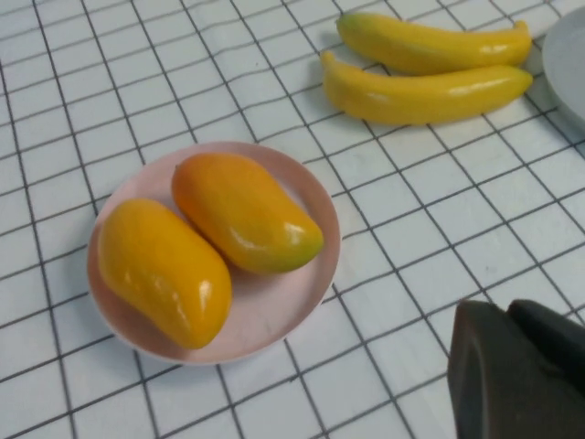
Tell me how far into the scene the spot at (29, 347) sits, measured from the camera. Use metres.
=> 0.379 metres.
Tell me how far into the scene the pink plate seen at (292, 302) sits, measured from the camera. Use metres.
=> 0.383 metres.
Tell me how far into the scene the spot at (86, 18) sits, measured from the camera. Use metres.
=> 0.568 metres.
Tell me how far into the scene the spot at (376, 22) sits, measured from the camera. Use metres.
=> 0.487 metres.
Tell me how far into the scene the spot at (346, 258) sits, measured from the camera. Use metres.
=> 0.402 metres.
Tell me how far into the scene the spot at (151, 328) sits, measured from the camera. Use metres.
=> 0.369 metres.
